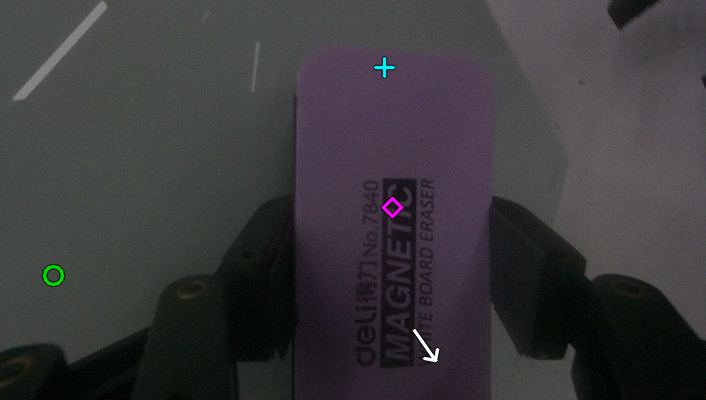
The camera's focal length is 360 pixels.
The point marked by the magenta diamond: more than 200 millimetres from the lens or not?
Nope
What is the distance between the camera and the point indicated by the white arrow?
80 millimetres
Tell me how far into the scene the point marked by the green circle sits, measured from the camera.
90 millimetres
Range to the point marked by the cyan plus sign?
84 millimetres
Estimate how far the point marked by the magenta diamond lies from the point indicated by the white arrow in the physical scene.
36 millimetres
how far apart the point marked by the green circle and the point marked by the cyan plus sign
96 millimetres
